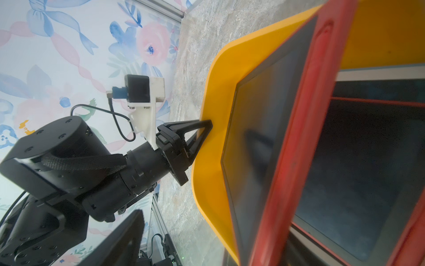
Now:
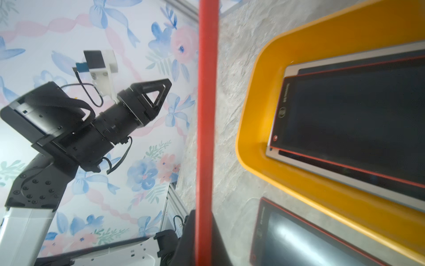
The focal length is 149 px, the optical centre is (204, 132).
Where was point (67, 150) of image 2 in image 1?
moved
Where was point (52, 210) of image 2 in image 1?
moved
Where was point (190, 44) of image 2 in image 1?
[161, 42]
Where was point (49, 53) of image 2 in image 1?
out of view
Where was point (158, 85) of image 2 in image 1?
moved
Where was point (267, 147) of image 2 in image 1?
hidden
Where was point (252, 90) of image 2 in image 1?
[209, 113]
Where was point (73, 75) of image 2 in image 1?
[20, 95]
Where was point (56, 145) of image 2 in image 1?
moved
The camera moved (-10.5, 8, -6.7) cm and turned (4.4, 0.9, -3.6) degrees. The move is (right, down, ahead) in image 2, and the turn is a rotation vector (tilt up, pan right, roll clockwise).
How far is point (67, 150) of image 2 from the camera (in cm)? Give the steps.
Same point in image 1: it moved, so can't triangulate
Depth ≈ 22.3 cm
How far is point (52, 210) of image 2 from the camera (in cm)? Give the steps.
Same point in image 1: it moved, so can't triangulate
Depth ≈ 22.7 cm
